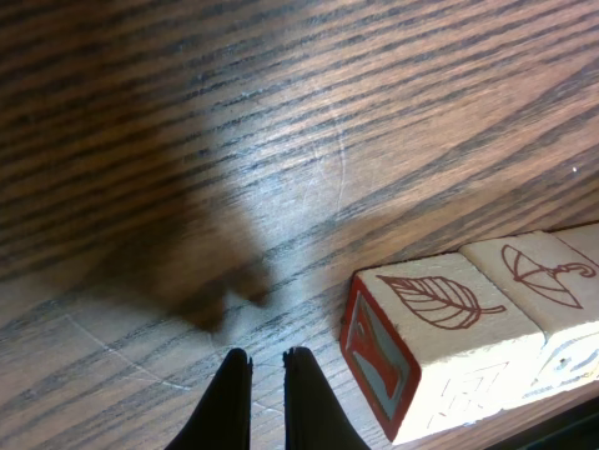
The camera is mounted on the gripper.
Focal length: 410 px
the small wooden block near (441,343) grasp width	4.2 cm
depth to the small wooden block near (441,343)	8.1 cm
